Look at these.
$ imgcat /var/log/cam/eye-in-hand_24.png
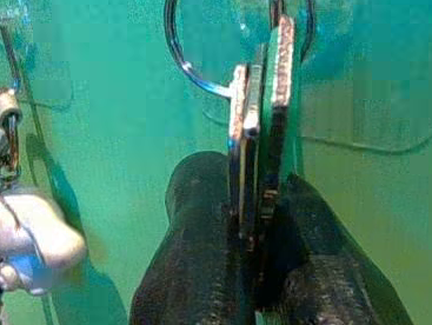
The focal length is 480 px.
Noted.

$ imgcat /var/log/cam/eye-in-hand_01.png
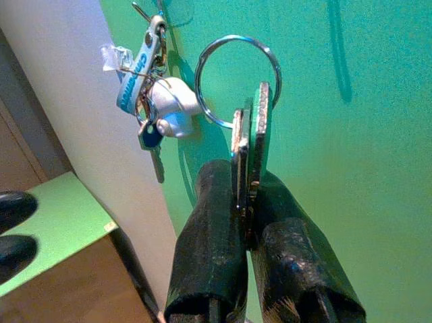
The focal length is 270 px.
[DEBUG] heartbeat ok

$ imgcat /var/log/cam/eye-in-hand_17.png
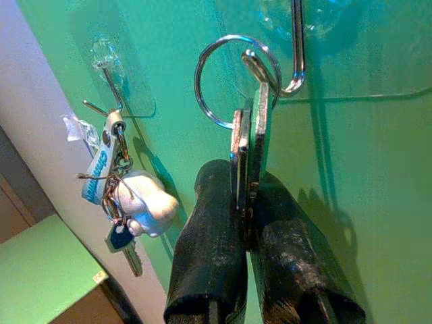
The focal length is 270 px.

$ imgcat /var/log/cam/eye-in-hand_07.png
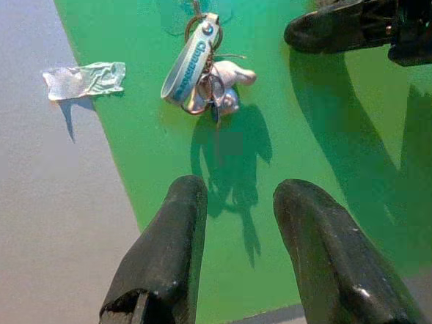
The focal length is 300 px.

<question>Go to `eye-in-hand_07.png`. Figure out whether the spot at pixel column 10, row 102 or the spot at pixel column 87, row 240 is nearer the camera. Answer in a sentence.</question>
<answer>Out of the spot at pixel column 87, row 240 and the spot at pixel column 10, row 102, closest to the camera is the spot at pixel column 10, row 102.</answer>
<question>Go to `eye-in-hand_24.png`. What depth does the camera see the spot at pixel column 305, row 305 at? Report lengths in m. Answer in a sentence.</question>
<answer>Looking through the camera, the spot at pixel column 305, row 305 is about 0.064 m away.</answer>
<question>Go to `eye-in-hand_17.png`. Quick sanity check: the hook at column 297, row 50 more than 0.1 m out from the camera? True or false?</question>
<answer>false</answer>
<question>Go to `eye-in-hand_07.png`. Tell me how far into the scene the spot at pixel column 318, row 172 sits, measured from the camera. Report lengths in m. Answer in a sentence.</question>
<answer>The estimated depth of the spot at pixel column 318, row 172 from the camera is 0.276 m.</answer>
